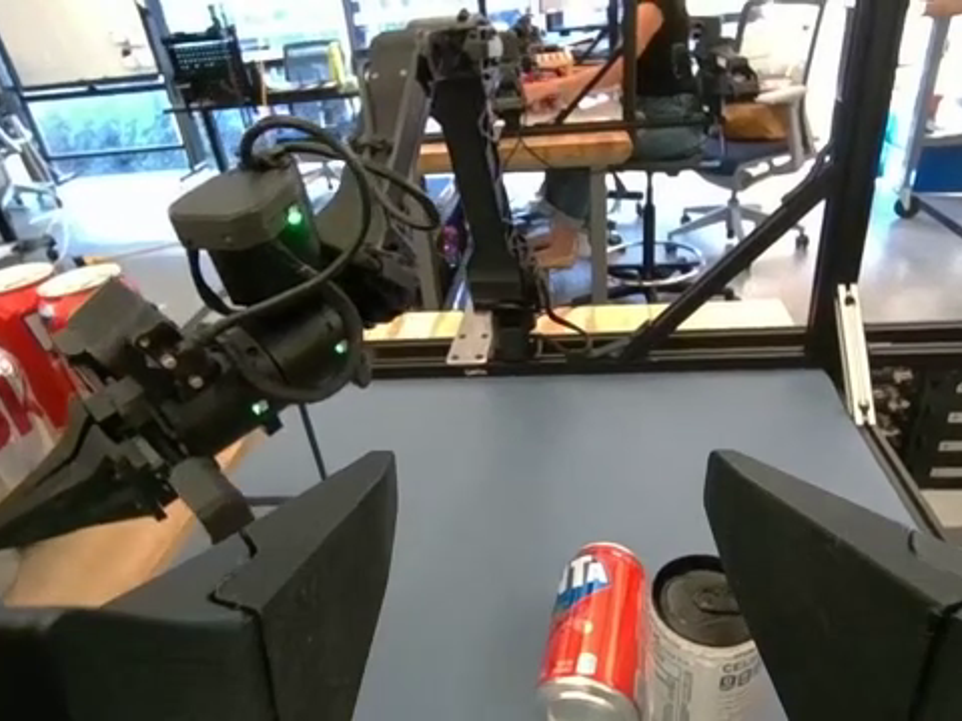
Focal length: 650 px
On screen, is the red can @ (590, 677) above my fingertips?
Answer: No.
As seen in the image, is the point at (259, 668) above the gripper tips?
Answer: No.
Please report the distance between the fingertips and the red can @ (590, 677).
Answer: Around 30.6 centimeters.
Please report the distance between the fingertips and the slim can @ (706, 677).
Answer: Around 23.5 centimeters.
